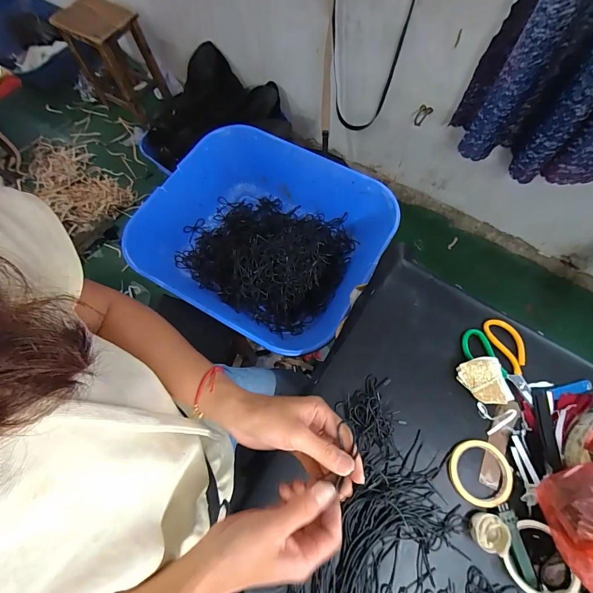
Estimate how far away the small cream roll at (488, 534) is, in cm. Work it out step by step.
Opposite edges: (490, 513), (490, 554)
Physical size ≈ 6.0 cm
Apparent size = 554 - 513 = 41 px
Focal length ≈ 340 px
Distance = focal length · physical size / apparent size = 340 · 6.0 / 41 = 49.8 cm
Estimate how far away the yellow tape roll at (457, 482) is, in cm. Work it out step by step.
Opposite edges: (480, 440), (480, 508)
Physical size ≈ 10.9 cm
Apparent size = 508 - 440 = 68 px
Distance = focal length · physical size / apparent size = 340 · 10.9 / 68 = 54.5 cm
